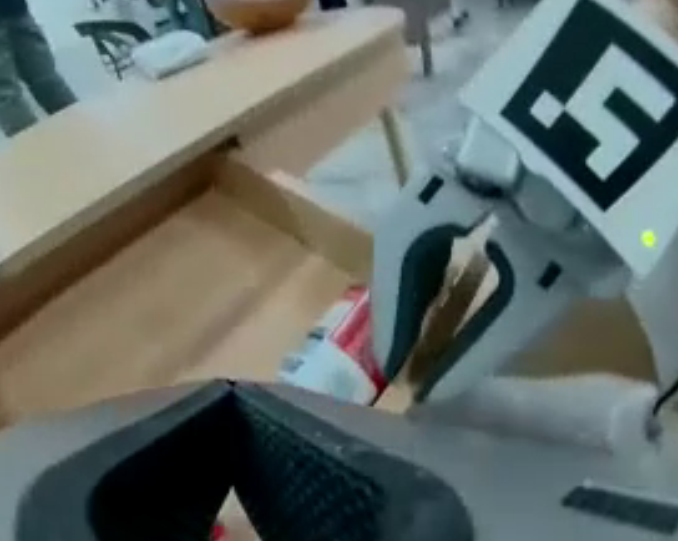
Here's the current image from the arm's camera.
**I'd like to know the distance between the surface at (502, 148) and the surface at (412, 133).**
124.1 centimetres.

**I'd like to know the distance between the surface at (215, 317) and the surface at (272, 58).**
36.3 centimetres.

**I'd like to know the distance between the surface at (26, 203) and the surface at (31, 178).**
7.3 centimetres.

**Out of the surface at (287, 305) and the surface at (502, 148), which is closer in?**
The surface at (502, 148).

